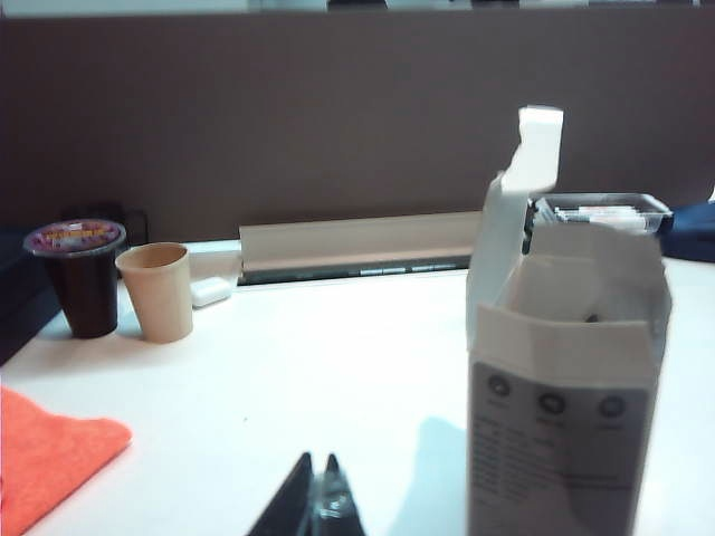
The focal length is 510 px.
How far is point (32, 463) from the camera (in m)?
0.384
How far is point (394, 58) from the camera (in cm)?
72.0
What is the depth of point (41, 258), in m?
0.514
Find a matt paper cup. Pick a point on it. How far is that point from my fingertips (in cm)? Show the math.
Where the fingertips would meet: at (317, 472), depth ~ 9.5 cm
Matt paper cup: at (156, 293), depth ~ 53.6 cm
Forward = object depth - fingertip depth = 53.6 - 9.5 = 44.1 cm
Right of the fingertips ~ -21.2 cm
Down from the fingertips ~ -1.3 cm
Straight-line distance = sqrt(forward**2 + right**2 + down**2) = sqrt(44.1**2 + (-21.2)**2 + (-1.3)**2) = 48.9 cm
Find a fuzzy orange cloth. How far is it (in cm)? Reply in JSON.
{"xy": [51, 453], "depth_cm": 38.9}
